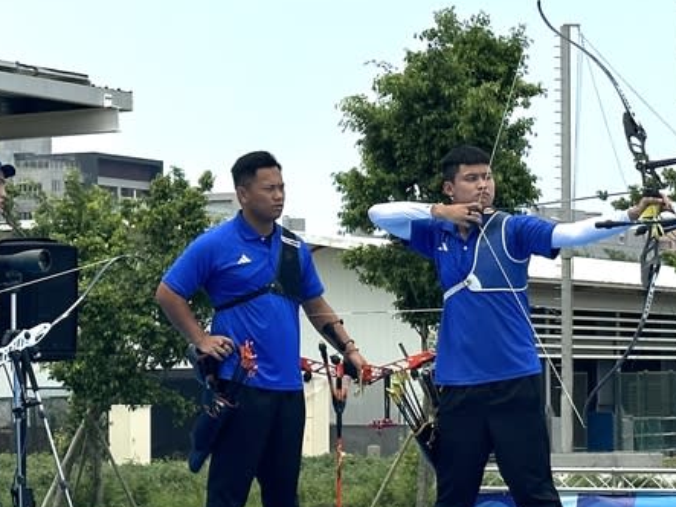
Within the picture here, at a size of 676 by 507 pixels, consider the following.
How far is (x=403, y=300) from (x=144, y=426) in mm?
13903

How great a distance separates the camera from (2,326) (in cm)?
1231

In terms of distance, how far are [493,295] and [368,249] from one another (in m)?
12.4

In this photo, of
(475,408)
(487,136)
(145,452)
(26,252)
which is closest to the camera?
(475,408)

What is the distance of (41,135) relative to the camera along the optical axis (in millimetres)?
17497

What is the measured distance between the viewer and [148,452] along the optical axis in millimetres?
33173

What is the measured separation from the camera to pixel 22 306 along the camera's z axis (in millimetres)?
12071

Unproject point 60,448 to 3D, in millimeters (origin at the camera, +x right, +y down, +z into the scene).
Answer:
(-3263, 2286, 23271)

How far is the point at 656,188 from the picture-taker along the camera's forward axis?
25.6 feet

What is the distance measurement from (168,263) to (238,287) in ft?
38.3

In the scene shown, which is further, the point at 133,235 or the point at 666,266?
the point at 666,266

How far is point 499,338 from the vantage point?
762 cm

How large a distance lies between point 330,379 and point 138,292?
1062 cm

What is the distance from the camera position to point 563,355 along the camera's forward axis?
28982 millimetres

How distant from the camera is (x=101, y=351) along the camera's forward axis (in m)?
19.2

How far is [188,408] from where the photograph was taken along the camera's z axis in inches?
827

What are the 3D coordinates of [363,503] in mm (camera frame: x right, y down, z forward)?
(250, 2402, 19036)

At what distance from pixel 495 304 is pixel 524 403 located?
40cm

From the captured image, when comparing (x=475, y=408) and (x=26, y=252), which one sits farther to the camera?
(x=26, y=252)

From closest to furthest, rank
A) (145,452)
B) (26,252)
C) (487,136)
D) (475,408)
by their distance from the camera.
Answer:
(475,408) < (26,252) < (487,136) < (145,452)

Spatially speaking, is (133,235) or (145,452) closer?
(133,235)

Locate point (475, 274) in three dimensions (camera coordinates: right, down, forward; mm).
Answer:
(531, 80, 7652)

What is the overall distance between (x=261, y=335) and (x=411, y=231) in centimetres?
87
